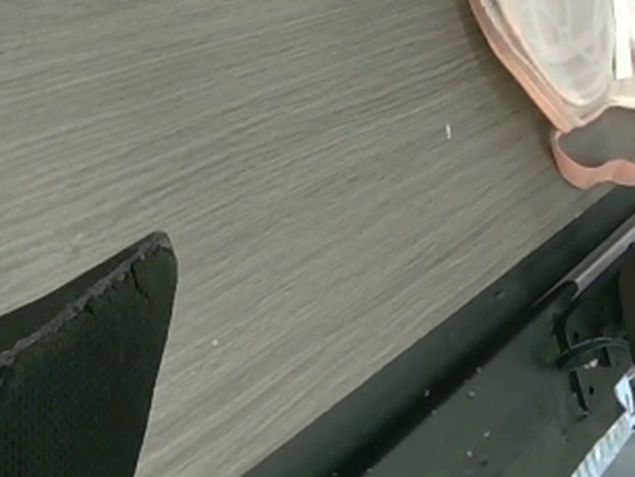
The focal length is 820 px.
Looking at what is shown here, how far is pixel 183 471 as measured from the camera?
1.133 feet

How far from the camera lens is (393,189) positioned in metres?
0.434

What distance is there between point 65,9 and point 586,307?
0.380m

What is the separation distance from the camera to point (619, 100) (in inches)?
22.75

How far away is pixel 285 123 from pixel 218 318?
9.5 cm

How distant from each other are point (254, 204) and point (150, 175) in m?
0.053

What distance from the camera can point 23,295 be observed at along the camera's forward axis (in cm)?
30.5

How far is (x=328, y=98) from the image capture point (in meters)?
0.405

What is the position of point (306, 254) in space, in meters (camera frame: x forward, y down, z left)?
(0.393, 0.007, 0.005)

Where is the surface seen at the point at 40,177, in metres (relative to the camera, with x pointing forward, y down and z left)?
(0.309, -0.023, 0.099)

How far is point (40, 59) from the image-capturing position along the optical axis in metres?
0.309

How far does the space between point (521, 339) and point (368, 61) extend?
0.202m

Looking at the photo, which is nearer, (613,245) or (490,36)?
(490,36)

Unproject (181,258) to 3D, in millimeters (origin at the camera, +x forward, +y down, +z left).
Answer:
(348, 7, 55)

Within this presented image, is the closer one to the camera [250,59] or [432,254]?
[250,59]

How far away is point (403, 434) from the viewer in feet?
1.420

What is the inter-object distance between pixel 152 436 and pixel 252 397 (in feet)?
0.160

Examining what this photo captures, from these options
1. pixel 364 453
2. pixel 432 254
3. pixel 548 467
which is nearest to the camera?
pixel 364 453

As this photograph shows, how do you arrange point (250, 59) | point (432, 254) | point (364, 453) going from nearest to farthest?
point (250, 59)
point (364, 453)
point (432, 254)

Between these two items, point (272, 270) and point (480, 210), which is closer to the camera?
point (272, 270)

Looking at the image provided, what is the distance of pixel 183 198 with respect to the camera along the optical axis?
0.349 m

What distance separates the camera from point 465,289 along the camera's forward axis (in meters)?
0.471

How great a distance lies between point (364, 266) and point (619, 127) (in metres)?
0.304
